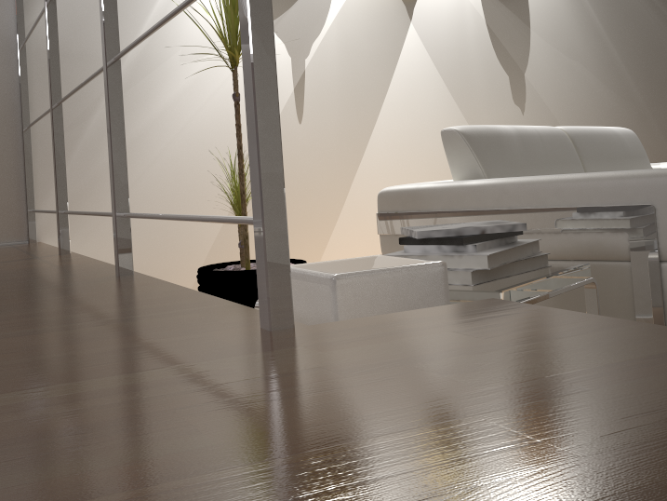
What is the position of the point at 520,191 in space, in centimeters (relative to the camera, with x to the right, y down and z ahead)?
(46, -15, 206)

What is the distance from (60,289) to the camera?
1406 millimetres

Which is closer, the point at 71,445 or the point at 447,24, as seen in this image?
the point at 71,445

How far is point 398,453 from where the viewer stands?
1.60ft

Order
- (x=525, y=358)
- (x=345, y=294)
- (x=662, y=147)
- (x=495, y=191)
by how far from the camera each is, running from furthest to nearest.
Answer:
(x=662, y=147), (x=495, y=191), (x=345, y=294), (x=525, y=358)

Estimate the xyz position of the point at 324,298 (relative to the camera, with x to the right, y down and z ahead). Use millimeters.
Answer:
(-14, 65, 1157)

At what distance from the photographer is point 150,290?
51.8 inches

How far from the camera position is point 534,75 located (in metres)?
3.96

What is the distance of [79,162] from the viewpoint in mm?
2998

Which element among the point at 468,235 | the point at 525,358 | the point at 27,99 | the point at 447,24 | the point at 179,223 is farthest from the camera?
the point at 447,24

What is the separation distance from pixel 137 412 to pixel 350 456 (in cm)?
19

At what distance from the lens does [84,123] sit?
2997 millimetres

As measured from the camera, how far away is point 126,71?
120 inches

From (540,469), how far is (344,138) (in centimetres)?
311

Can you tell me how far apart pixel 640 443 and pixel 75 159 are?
279 cm

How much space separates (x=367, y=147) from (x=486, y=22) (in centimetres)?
90

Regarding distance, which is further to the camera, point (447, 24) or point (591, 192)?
point (447, 24)

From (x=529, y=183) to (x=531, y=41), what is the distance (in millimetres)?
2141

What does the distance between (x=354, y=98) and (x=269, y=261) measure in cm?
272

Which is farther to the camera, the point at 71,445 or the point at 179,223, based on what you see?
the point at 179,223

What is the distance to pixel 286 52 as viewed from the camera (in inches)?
132

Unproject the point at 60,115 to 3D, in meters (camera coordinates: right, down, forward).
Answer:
(-0.76, -0.38, 2.21)

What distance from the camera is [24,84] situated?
9.38 feet
